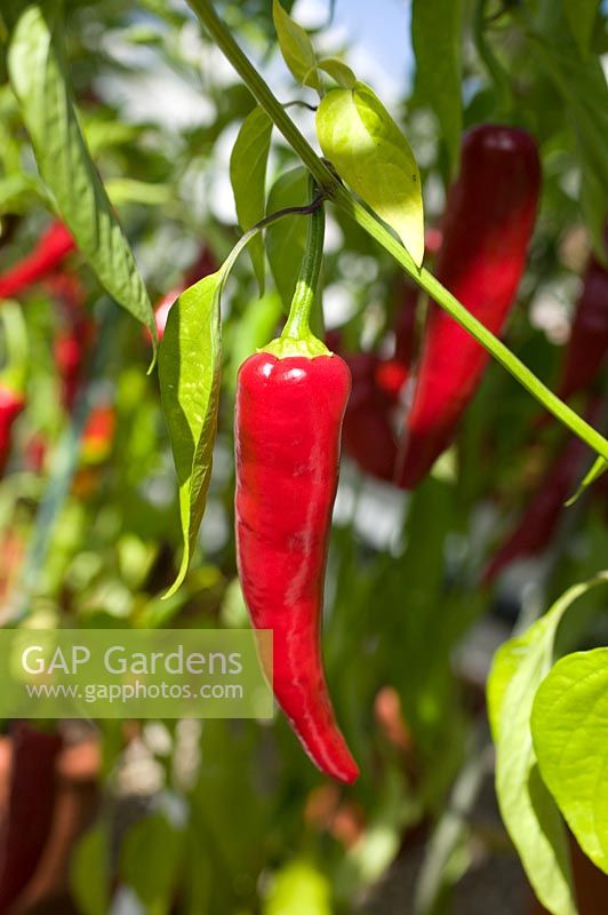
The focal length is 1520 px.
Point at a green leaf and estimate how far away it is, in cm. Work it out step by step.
Location: (193, 398)
Opposite edges: (173, 593), (196, 284)
Apparent size = sqrt((196 - 173)**2 + (593 - 284)**2) = 310 px
Actual size ~ 8.0 cm
Depth = focal length * actual size / apparent size = 1520 * 8.0 / 310 = 39.2 cm
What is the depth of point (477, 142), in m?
0.51
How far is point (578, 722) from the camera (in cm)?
42.3
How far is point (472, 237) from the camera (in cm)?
50.8
